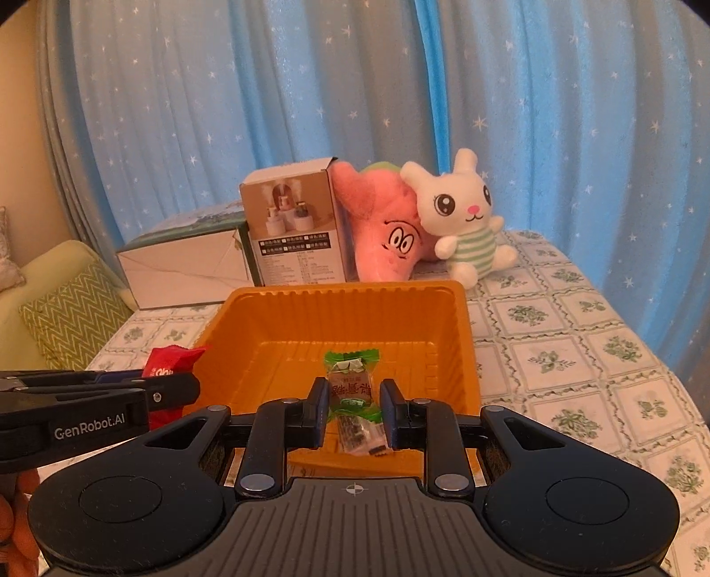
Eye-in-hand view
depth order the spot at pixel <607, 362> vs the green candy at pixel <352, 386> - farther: the spot at pixel <607, 362>
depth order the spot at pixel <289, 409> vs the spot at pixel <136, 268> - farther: the spot at pixel <136, 268>
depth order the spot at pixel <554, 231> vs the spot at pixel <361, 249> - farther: the spot at pixel <554, 231>
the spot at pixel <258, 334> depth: 0.405 m
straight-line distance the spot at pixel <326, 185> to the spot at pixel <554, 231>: 0.529 m
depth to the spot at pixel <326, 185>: 0.433 m
